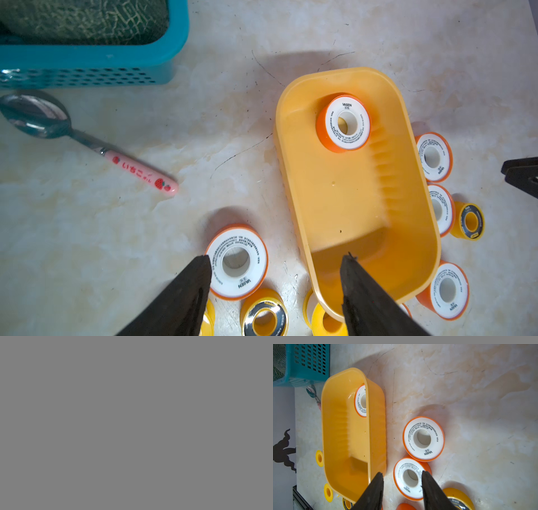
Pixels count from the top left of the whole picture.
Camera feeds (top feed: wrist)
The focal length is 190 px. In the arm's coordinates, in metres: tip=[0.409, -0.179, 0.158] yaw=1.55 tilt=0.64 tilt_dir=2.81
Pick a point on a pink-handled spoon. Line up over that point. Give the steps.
Pink-handled spoon: at (87, 143)
Where the gripper would land: (246, 226)
Error right in the image ≈ -0.168 m
Error up in the image ≈ 0.084 m
Image right, in the arm's axes = (cos(yaw), sin(yaw)) = (cos(1.55), sin(1.55)) = (0.021, 1.000)
Image up, in the arm's axes = (-sin(yaw), cos(yaw)) = (-1.000, 0.021)
Move = error right · image right + error up · image up = -0.168 · (0.021, 1.000) + 0.084 · (-1.000, 0.021) = (-0.088, -0.166) m
Target = tip + move = (0.409, -0.179) + (-0.088, -0.166) = (0.321, -0.345) m
Distance to move = √((-0.088)² + (-0.166)²) = 0.188 m
Lined up to begin with (within 0.02 m)? 0.188 ≥ 0.02, so no
